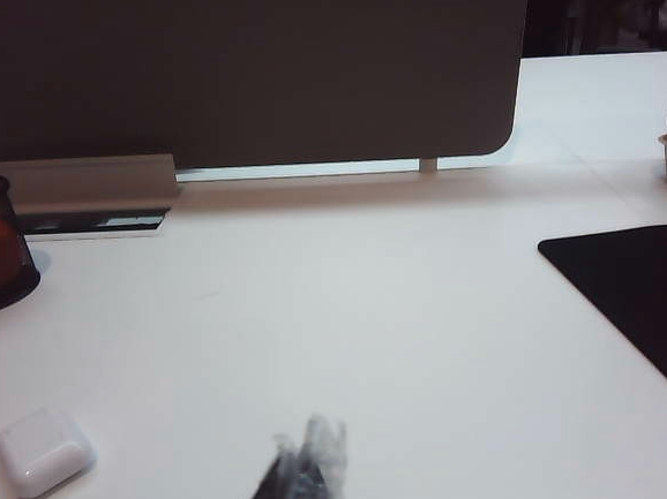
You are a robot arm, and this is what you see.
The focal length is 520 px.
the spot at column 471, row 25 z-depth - 0.586 m
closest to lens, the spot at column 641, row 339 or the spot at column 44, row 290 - the spot at column 641, row 339
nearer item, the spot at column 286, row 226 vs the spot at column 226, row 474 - the spot at column 226, row 474
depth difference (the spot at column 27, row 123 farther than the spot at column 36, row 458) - 0.363 m
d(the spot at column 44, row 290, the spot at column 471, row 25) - 0.516 m
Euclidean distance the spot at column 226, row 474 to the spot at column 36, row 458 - 0.105 m
